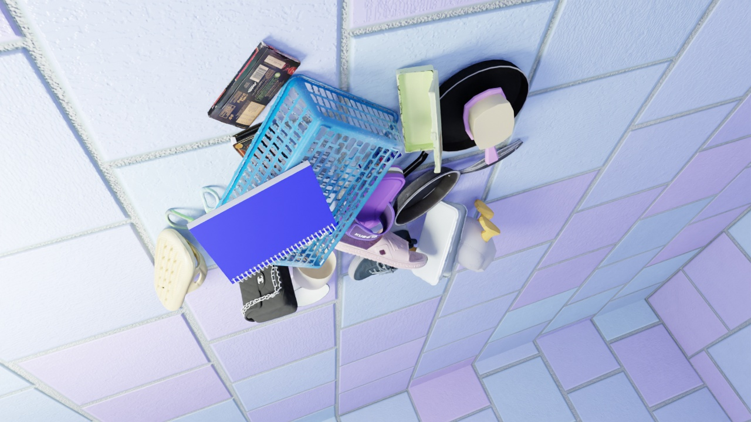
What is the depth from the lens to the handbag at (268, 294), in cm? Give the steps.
Edge pixels: (241, 310), (295, 296)
Physical size across the line of sight ≈ 12.4 cm
Apparent size = √((295 − 241)² + (310 − 296)²) = 56 px
Focal length ≈ 540 px
Distance from the camera = focal length × physical size / apparent size = 540 × 12.4 / 56 = 119.6 cm
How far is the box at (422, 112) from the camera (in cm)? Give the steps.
Edge pixels: (424, 65), (435, 172)
Physical size across the line of sight ≈ 19.3 cm
Apparent size = √((435 − 424)² + (172 − 65)²) = 108 px
Distance from the camera = focal length × physical size / apparent size = 540 × 19.3 / 108 = 96.5 cm
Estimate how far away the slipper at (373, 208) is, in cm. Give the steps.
Edge pixels: (402, 171), (358, 239)
Physical size across the line of sight ≈ 17.3 cm
Apparent size = √((402 − 358)² + (239 − 171)²) = 81 px
Distance from the camera = focal length × physical size / apparent size = 540 × 17.3 / 81 = 115.3 cm
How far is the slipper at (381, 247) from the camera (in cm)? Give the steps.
Edge pixels: (342, 236), (426, 261)
Physical size across the line of sight ≈ 20.7 cm
Apparent size = √((426 − 342)² + (261 − 236)²) = 88 px
Distance from the camera = focal length × physical size / apparent size = 540 × 20.7 / 88 = 127.0 cm
